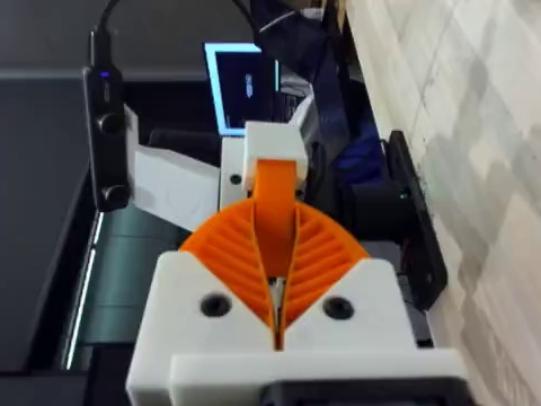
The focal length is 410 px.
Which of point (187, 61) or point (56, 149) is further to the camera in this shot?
point (187, 61)

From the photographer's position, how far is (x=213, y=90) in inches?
81.47

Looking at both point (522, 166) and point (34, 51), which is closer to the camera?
point (522, 166)

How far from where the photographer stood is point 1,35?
10.179 ft

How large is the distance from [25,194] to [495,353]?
2.99 m

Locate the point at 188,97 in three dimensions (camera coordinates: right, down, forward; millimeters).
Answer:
(-675, -870, 3377)

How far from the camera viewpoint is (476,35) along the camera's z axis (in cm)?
31.2

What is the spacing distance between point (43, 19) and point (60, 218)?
1607 mm

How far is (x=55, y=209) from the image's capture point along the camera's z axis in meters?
2.64

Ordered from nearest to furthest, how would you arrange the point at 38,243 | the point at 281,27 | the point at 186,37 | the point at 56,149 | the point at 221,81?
the point at 281,27 → the point at 221,81 → the point at 38,243 → the point at 56,149 → the point at 186,37

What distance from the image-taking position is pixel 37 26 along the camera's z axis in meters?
3.10

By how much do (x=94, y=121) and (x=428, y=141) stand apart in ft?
0.99

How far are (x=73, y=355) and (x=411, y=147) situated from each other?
2687 millimetres

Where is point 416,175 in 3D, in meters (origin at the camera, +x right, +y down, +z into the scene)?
(0.152, -0.029, 0.433)

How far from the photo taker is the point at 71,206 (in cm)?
265.3

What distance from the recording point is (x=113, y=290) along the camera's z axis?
324.4 cm

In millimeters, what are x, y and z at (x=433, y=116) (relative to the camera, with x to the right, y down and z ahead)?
(154, -82, 392)

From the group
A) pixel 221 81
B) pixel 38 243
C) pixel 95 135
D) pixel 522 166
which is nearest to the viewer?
pixel 522 166

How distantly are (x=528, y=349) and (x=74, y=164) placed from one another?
9.943ft

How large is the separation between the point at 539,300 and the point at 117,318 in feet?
10.87

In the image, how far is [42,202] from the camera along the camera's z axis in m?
2.66

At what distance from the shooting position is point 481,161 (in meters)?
0.31
